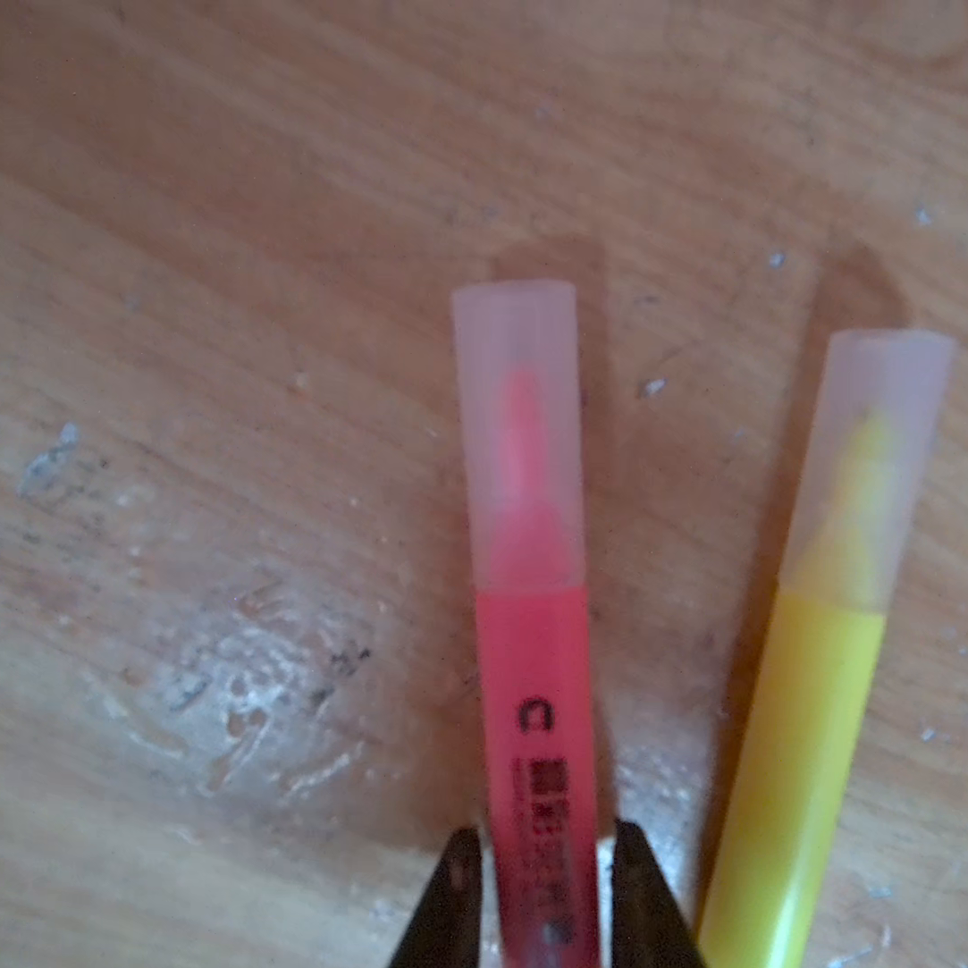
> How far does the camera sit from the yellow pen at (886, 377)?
3.4 inches.
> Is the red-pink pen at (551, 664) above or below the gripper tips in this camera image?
In the camera image, the red-pink pen at (551, 664) is above the gripper tips.
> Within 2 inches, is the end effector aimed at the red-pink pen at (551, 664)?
yes
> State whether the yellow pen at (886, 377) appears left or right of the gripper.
I'm going with right.
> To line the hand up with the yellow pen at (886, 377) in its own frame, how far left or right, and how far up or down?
It's 2.0 inches right and 2.6 inches up in the gripper's frame.
